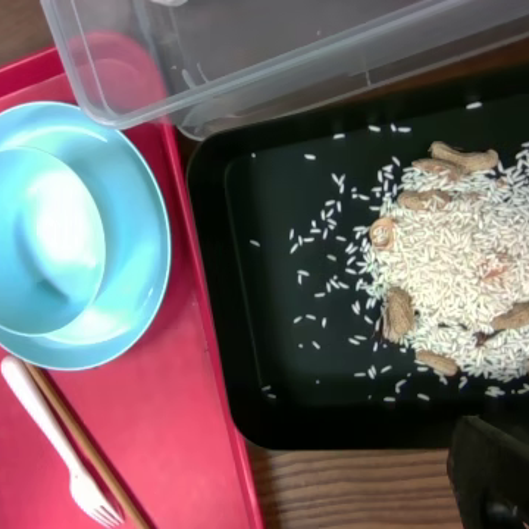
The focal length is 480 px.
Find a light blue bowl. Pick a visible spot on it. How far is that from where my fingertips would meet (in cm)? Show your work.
Where the fingertips would meet: at (219, 438), depth ≈ 9.5 cm
Light blue bowl: at (24, 219), depth ≈ 34.8 cm
Ahead = object depth − fingertip depth = 34.8 − 9.5 = 25.3 cm
Right of the fingertips ≈ -14.3 cm
Down from the fingertips ≈ -6.7 cm
Straight-line distance = √(ahead² + right² + down²) = √(25.3² + (-14.3)² + (-6.7)²) = 29.8 cm
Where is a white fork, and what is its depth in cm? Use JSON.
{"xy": [93, 501], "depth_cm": 36.6}
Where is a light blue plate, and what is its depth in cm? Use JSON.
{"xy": [50, 127], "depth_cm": 32.2}
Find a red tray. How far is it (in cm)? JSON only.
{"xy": [147, 401], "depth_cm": 34.6}
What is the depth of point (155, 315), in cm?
31.0
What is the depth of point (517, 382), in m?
0.268
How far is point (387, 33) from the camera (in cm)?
17.7
